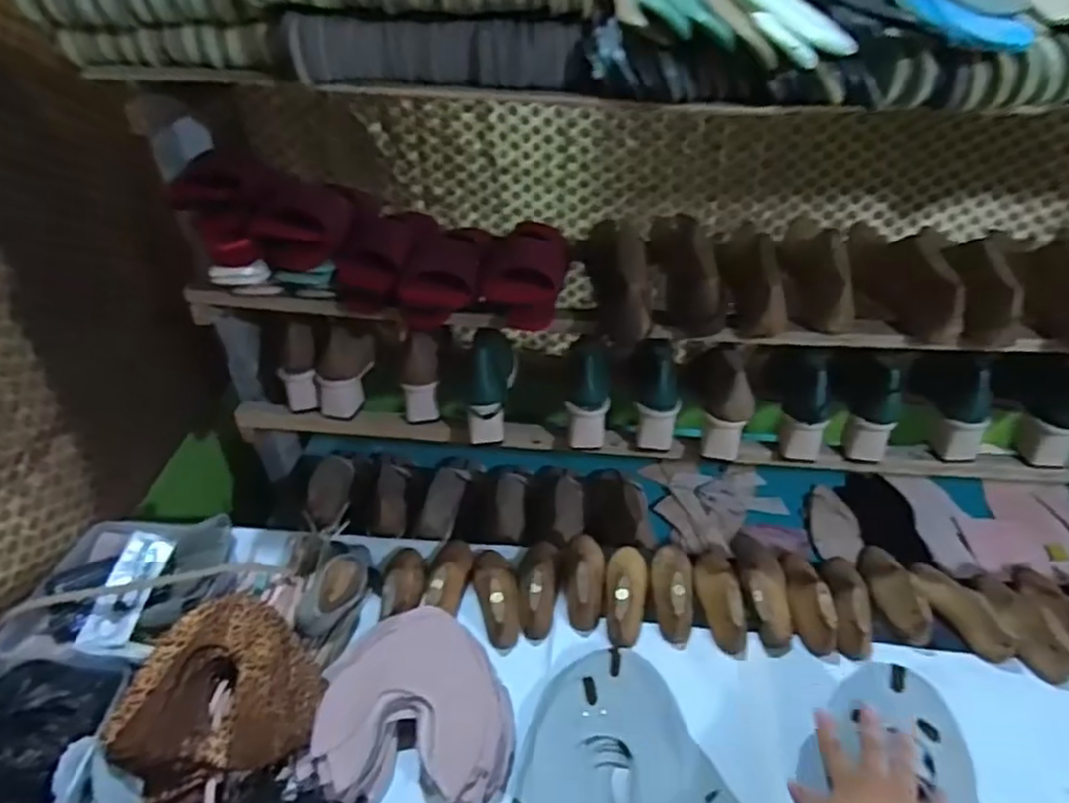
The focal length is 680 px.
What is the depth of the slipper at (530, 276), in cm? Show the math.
Edges: (524, 220), (524, 331)
True size across the line of sight ≈ 13.6 cm
Size in pixels = 331 − 220 = 111 px
Depth = focal length × true size ÷ size in pixels = 680 × 13.6 ÷ 111 = 83.3 cm
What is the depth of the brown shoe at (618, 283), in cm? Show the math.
Edges: (610, 219), (627, 347)
True size across the line of sight ≈ 15.8 cm
Size in pixels = √((627 − 610)² + (347 − 219)²) = 129 px
Depth = focal length × true size ÷ size in pixels = 680 × 15.8 ÷ 129 = 83.3 cm
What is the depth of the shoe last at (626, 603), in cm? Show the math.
Edges: (626, 545), (626, 647)
True size across the line of sight ≈ 12.4 cm
Size in pixels = 647 − 545 = 102 px
Depth = focal length × true size ÷ size in pixels = 680 × 12.4 ÷ 102 = 82.7 cm
